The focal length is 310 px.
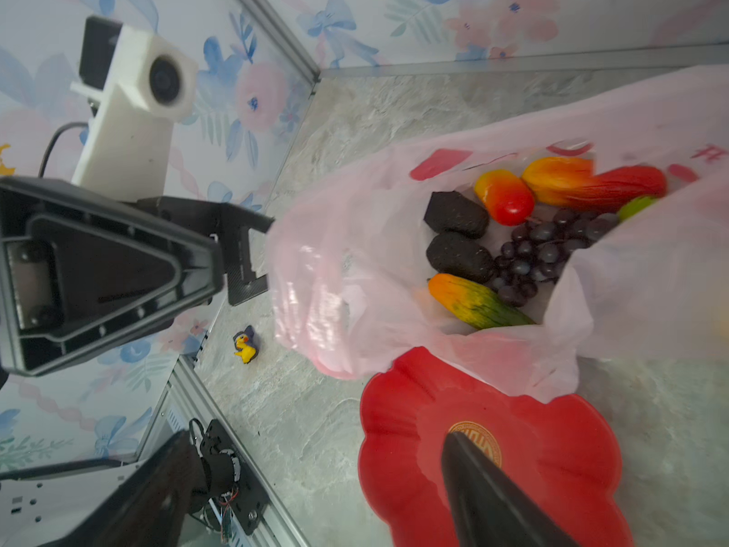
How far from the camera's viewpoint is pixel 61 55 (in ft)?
1.29

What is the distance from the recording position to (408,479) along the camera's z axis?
384mm

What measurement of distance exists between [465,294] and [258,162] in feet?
1.88

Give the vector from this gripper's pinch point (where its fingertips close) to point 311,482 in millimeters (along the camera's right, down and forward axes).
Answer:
(-69, 253, 374)

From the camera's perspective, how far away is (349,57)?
64.3 centimetres

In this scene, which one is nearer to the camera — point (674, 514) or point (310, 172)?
point (674, 514)

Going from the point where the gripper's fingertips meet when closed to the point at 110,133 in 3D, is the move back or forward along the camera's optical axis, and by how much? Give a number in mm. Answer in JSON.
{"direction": "forward", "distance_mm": 42}

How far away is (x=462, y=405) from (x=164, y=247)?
0.38m

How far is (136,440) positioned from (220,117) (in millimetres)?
764

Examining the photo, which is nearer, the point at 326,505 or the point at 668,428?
the point at 668,428

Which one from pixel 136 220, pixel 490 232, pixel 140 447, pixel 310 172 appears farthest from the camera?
pixel 140 447

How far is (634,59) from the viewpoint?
41.3 centimetres

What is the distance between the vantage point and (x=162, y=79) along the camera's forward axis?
5.54 inches

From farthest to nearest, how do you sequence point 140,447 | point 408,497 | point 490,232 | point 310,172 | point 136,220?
point 140,447
point 310,172
point 490,232
point 408,497
point 136,220

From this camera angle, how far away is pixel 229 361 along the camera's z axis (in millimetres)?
621

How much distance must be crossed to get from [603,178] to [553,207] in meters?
0.06

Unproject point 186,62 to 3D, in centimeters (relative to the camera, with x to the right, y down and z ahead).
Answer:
(-9.2, -10.2, 14.6)

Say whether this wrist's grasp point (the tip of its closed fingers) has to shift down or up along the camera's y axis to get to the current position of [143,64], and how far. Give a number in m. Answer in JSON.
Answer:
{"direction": "up", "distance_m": 0.141}

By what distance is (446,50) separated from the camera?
1.740 feet

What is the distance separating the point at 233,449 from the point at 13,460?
44.8 centimetres

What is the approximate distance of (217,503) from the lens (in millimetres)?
523

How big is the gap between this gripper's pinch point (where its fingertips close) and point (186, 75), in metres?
0.18

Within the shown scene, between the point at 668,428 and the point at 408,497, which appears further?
the point at 408,497

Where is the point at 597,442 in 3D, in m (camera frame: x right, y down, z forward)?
(0.199, 0.138, 0.302)

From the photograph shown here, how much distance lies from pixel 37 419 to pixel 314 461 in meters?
0.57

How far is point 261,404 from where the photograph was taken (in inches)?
21.70

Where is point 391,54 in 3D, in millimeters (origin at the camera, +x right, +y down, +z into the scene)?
(45, -382, 585)
